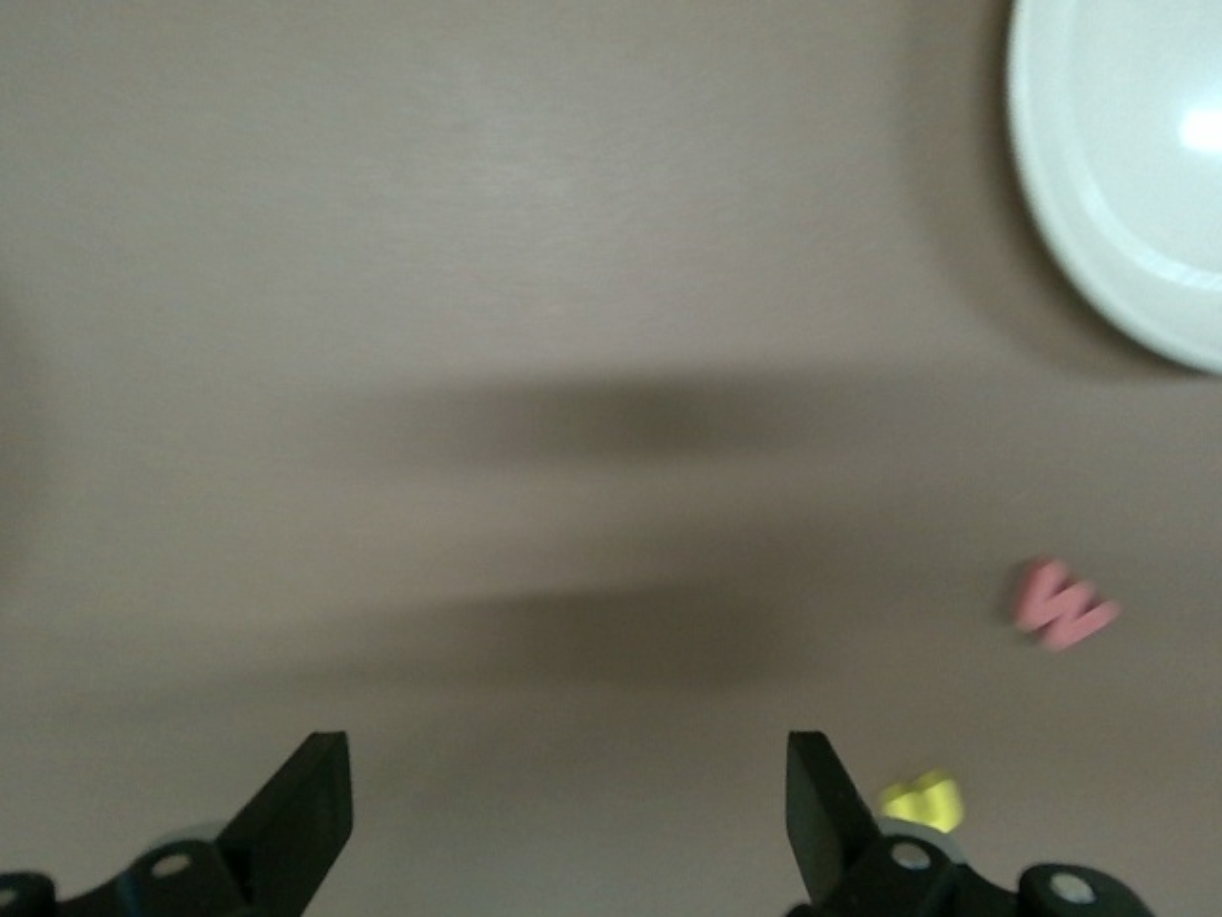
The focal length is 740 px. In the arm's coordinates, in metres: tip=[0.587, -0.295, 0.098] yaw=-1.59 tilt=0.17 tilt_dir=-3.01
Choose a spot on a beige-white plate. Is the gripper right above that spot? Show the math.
Beige-white plate: at (1041, 172)
Going straight down, the gripper lands at: (579, 567)
Offset right in the image ≈ 0.147 m
Offset up in the image ≈ 0.129 m
Image right, in the arm's axes = (cos(yaw), sin(yaw)) = (cos(-1.59), sin(-1.59)) = (-0.019, -1.000)
Image up, in the arm's axes = (-sin(yaw), cos(yaw)) = (1.000, -0.019)
Move = offset right * image right + offset up * image up = 0.147 * (-0.019, -1.000) + 0.129 * (1.000, -0.019) = (0.126, -0.149) m
Goal = tip + move = (0.587, -0.295) + (0.126, -0.149) = (0.713, -0.444) m
Distance to move = sqrt(0.126^2 + (-0.149)^2) = 0.195 m
Lined up (within 0.02 m)? 0.195 >= 0.02, so no
